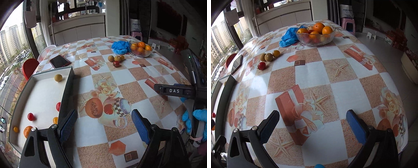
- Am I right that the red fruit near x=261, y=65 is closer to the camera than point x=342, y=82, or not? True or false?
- false
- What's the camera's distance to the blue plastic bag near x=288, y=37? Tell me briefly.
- Depth: 23cm.
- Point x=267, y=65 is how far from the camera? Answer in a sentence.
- The camera is 20cm from point x=267, y=65.
